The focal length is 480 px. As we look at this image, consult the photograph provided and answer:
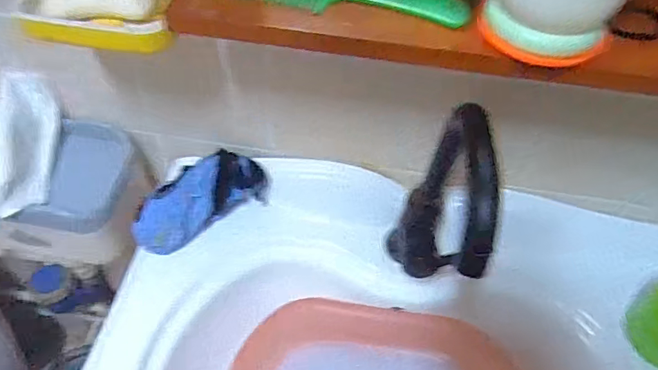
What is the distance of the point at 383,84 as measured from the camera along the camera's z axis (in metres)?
0.579

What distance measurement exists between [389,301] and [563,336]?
7.69 inches

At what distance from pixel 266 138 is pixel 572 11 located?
34.8 centimetres

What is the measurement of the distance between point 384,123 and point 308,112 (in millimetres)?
94

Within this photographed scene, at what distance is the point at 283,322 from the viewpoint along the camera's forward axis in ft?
1.906

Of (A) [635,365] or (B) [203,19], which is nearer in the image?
(B) [203,19]

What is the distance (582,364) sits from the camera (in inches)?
21.19

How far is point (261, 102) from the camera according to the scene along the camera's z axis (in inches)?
21.64

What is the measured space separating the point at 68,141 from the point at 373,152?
381mm

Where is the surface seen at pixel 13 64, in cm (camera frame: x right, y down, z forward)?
(-36.8, -14.1, 55.6)

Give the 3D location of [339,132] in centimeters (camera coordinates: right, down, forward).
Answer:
(1.2, -6.3, 59.7)

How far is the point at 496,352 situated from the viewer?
0.553 m

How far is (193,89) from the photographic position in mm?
540

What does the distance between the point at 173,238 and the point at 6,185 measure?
7.51 inches

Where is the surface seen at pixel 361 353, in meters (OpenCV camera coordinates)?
(0.039, 0.206, 0.588)

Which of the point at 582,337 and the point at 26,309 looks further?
the point at 26,309

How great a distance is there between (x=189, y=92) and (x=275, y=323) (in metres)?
0.289

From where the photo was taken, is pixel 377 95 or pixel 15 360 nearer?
pixel 377 95

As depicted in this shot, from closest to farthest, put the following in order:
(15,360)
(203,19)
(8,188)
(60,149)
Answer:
(203,19), (8,188), (60,149), (15,360)

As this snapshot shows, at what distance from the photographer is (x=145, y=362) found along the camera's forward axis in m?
0.493

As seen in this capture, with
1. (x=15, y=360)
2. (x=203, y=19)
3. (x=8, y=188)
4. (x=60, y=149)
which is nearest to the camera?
(x=203, y=19)

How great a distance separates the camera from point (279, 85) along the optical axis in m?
0.553

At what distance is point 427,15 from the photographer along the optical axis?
1.190 feet
